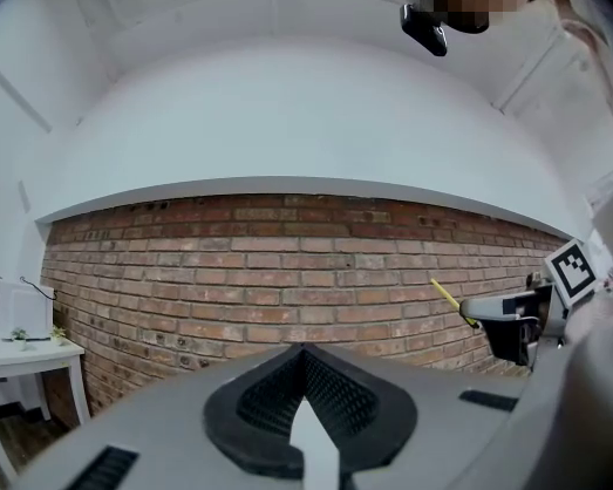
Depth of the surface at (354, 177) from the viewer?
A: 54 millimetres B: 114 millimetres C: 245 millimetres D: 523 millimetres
D

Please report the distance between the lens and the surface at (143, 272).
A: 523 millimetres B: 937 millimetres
A

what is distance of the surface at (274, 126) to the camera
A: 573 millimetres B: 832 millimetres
A

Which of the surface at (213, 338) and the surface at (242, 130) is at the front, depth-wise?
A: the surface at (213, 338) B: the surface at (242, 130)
A

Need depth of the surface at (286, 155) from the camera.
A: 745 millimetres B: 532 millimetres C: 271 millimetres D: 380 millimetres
B

